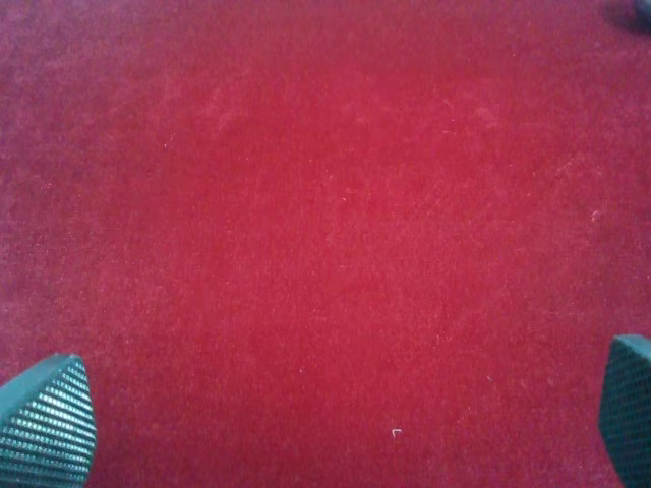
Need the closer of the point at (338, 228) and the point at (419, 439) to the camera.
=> the point at (419, 439)
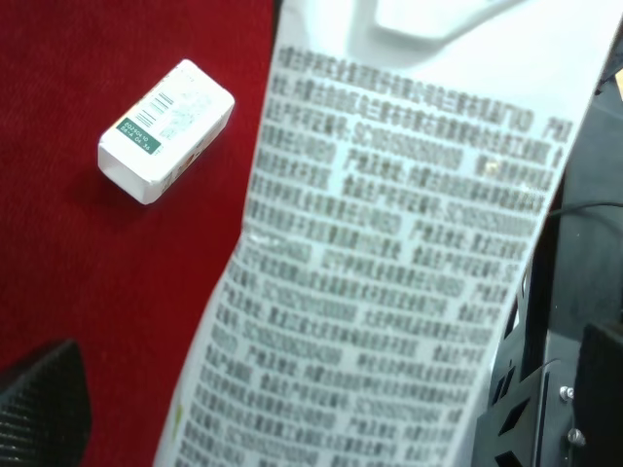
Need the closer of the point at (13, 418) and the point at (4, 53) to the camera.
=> the point at (13, 418)
